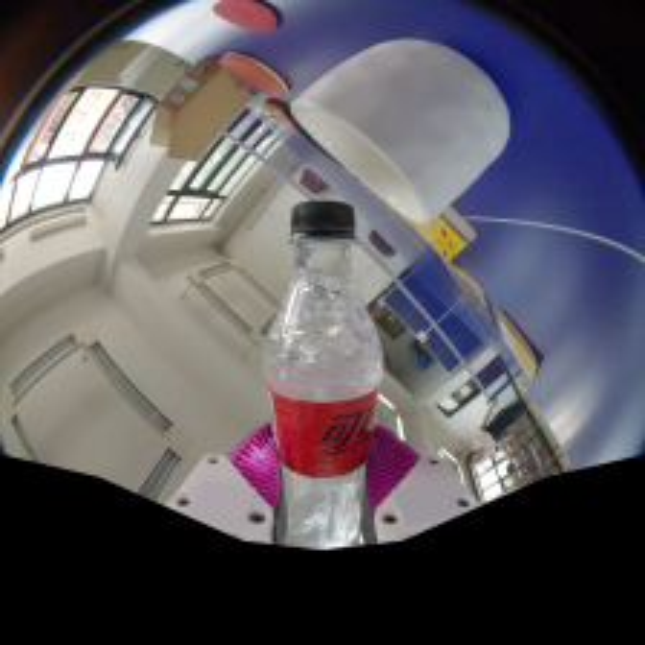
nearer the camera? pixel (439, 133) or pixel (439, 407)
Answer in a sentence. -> Of the two, pixel (439, 133) and pixel (439, 407), the one nearest the camera is pixel (439, 133).
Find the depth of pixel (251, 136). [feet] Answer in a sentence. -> Pixel (251, 136) has a depth from the camera of 12 ft.
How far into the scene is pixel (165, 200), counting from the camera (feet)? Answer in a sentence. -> Along the camera's viewing axis, pixel (165, 200) is 11 ft out.
